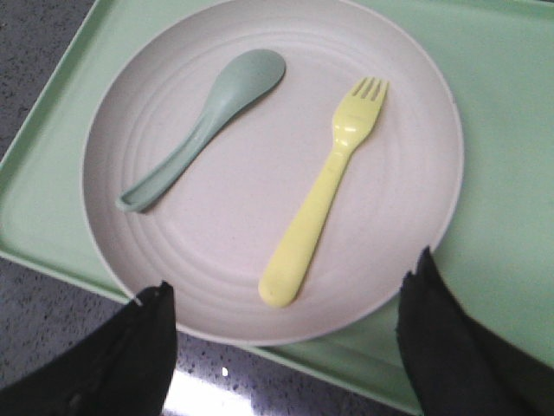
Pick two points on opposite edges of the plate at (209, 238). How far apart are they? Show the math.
Real span: about 21.7 cm
Edges: (82, 172), (461, 172)
Span in the image = 461 - 82 = 379 px
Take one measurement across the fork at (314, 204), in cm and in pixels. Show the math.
Real span: about 16.0 cm
Edges: (269, 304), (373, 77)
Span in the image = sqrt((373 - 269)^2 + (304 - 77)^2) = 250 px
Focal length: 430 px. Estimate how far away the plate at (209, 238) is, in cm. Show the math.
Distance = focal length * real span / span in the image = 430 * 21.7 / 379 = 24.6 cm
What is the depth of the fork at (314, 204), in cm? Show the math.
Distance = focal length * real span / span in the image = 430 * 16.0 / 250 = 27.5 cm
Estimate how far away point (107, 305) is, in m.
0.262
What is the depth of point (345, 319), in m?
0.211
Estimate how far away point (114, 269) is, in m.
0.234
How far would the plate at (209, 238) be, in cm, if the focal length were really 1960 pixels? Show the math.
Distance = focal length * real span / span in the image = 1960 * 21.7 / 379 = 112.2 cm
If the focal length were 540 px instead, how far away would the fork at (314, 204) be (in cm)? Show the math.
Distance = focal length * real span / span in the image = 540 * 16.0 / 250 = 34.6 cm
